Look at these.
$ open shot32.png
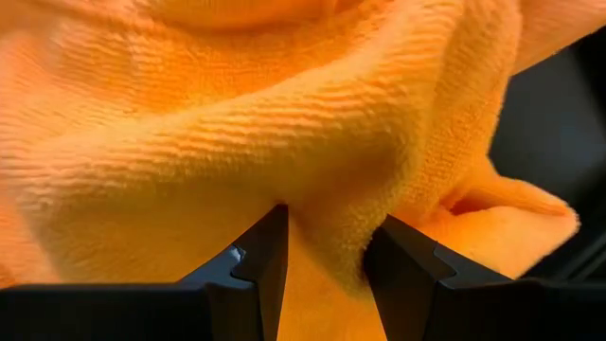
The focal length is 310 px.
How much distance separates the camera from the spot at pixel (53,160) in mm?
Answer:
Estimated at 83 millimetres.
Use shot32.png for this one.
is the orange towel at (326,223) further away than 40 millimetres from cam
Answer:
yep
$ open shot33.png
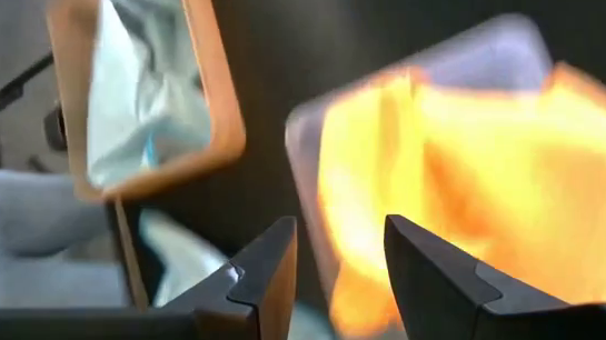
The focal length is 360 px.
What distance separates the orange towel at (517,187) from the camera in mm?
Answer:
The depth is 176 millimetres.
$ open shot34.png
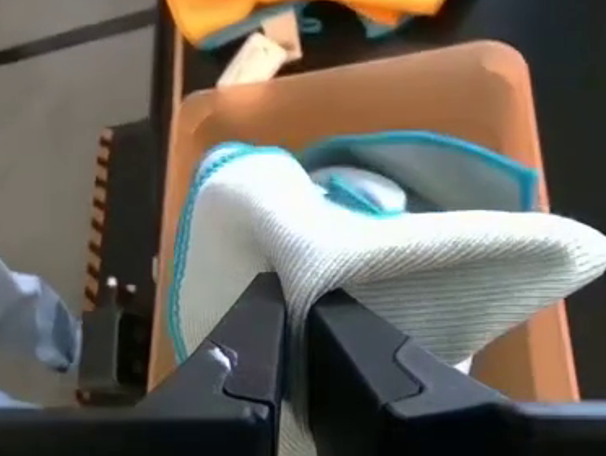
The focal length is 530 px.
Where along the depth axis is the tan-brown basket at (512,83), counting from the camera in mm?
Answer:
Close to 259 millimetres.
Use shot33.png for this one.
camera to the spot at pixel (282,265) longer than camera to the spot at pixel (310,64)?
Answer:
nope
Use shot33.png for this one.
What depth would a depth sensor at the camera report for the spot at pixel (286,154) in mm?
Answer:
Approximately 368 millimetres.
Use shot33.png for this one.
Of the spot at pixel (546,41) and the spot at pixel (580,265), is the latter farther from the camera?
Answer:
nope
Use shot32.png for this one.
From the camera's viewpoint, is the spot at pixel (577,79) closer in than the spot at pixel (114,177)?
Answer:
nope
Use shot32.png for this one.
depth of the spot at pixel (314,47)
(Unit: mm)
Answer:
It's 95 millimetres away.
